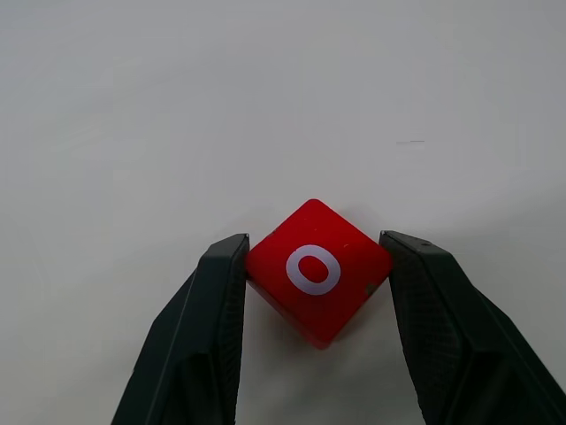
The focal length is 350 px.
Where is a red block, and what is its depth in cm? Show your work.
Pixel: (317, 267)
Edges: (273, 232), (359, 305)
Size in pixels = √((359 - 273)² + (305 - 232)²) = 113 px
Actual size ≈ 3.0 cm
Distance from the camera = focal length · actual size / size in pixels = 350 · 3.0 / 113 = 9.3 cm
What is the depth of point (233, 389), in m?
0.07
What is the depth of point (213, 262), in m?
0.08
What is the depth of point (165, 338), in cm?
6.3
